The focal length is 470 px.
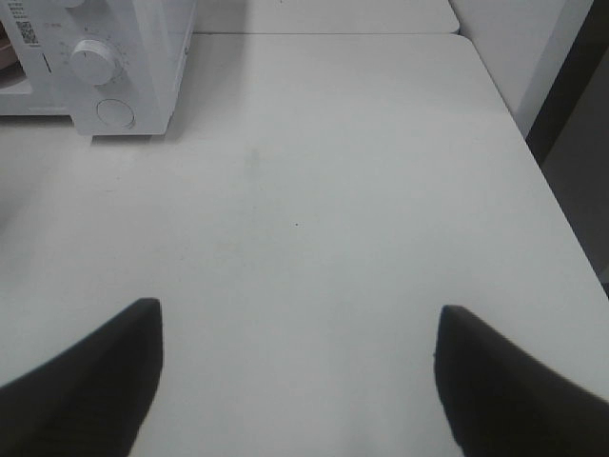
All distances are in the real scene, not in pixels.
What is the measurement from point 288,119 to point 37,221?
27.8 centimetres

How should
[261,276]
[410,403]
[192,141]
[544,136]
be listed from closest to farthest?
[410,403] < [261,276] < [192,141] < [544,136]

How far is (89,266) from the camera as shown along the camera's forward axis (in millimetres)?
414

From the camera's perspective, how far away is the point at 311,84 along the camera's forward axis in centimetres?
59.9

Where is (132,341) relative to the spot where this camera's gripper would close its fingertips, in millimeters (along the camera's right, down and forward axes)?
(-35, -5, -24)

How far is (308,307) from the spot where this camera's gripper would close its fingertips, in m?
0.274

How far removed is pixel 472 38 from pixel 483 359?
0.671 metres

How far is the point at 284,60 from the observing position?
0.633 m

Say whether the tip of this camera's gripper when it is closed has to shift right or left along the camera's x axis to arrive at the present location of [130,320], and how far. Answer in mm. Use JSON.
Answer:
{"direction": "left", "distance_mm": 37}

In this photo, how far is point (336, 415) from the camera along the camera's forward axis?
1.098ft

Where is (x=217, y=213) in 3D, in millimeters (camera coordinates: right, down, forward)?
(-84, 3, 456)

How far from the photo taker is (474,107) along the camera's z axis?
22.64 inches

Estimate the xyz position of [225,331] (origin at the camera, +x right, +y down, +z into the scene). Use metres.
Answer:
(-0.063, 0.095, 0.376)

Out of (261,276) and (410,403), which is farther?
(261,276)

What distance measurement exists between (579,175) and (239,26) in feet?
3.054

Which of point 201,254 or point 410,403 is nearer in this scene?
point 410,403

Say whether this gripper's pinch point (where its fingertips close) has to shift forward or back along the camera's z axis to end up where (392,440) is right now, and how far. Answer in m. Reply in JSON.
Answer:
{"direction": "forward", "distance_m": 0.204}

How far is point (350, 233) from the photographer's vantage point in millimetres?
443

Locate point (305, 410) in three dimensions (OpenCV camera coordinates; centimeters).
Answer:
(0.0, 14.1, 33.6)

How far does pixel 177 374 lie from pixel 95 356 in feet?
0.952

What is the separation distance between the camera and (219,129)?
53.8 centimetres

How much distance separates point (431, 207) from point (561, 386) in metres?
0.393

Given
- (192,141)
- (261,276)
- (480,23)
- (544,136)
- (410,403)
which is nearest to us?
(410,403)

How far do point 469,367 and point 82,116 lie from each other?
477 mm

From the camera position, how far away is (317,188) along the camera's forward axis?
48.1cm

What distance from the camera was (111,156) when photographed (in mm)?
505

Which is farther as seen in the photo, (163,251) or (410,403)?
(163,251)
